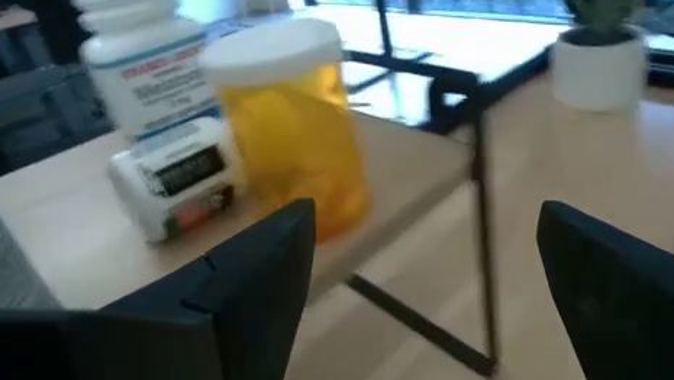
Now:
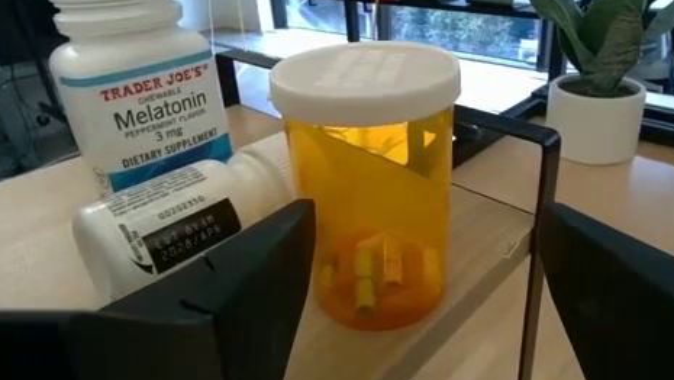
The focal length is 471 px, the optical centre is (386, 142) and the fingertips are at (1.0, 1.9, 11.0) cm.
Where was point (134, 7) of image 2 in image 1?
[139, 3]
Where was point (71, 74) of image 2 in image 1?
[98, 60]
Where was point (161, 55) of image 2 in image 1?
[165, 39]
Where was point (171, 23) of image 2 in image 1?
[171, 13]
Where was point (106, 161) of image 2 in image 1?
[133, 126]
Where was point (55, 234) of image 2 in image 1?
[101, 185]
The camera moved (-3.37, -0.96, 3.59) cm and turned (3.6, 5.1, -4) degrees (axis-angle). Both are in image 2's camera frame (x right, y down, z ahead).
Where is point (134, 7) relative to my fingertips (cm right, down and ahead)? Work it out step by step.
Same point in image 1: (139, 3)
Lens distortion: small
Corrected for the turn = (139, 3) rotated by (-3.6, -5.1, 4) degrees = (98, 10)
Disparity in x = 98 − 134 = -36 px
Pixels from centre = 98 − 386 = -288 px
Depth = (focal length × move right − pixels from centre × move ahead) / disparity = (471 × (-3.37) − (-288) × 3.59) / (-36) = (-1587.27 − (-1033.92)) / (-36) = -553.35 / (-36) = 15.4 cm
Right of the camera ≈ -8.4 cm
Down from the camera ≈ -4.4 cm
From the fingertips = (right, down, depth) − fingertips = (-8.4, -4.4, 15.4) − (1.0, 1.9, 11.0) = (-9.4, -6.3, 4.4) cm
If I closed now, would that point be between the fingertips? no
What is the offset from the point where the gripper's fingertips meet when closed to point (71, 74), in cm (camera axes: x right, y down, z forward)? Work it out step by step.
Same point in image 1: (98, 60)
Lens distortion: small
Corrected for the turn = (98, 60) rotated by (-3.6, -5.1, 4) degrees = (46, 64)
Disparity in x = 46 − 71 = -25 px
Pixels from centre = 46 − 386 = -340 px
Depth = (focal length × move right − pixels from centre × move ahead) / disparity = (471 × (-3.37) − (-340) × 3.59) / (-25) = (-1587.27 − (-1220.6)) / (-25) = -366.67 / (-25) = 14.7 cm
Right of the camera = (x − centre x) × depth / focal length = (71 − 386) × 14.7 / 471 = -9.8 cm
Down from the camera = (y − centre y) × depth / focal length = (74 − 142) × 14.7 / 471 = -2.1 cm
From the fingertips = (right, down, depth) − fingertips = (-9.8, -2.1, 14.7) − (1.0, 1.9, 11.0) = (-10.8, -4.0, 3.7) cm
If I closed now, would that point be between the fingertips? no
